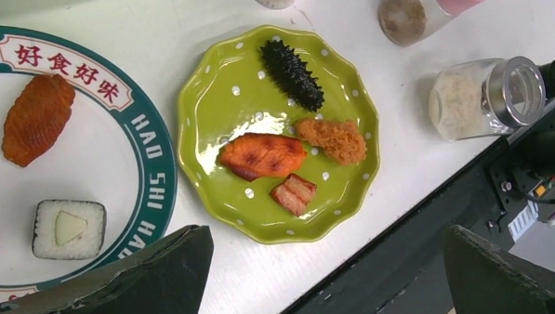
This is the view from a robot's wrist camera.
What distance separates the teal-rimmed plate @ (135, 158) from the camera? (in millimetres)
Looks like 331 millimetres.
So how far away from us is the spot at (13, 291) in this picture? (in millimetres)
It's roughly 293 millimetres from the lens.
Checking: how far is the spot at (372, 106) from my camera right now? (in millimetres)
400 millimetres.
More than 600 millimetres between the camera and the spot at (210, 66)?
no
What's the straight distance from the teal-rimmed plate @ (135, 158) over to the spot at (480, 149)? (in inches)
It's about 15.7 inches.
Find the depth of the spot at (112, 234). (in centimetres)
That's 32.0 centimetres.
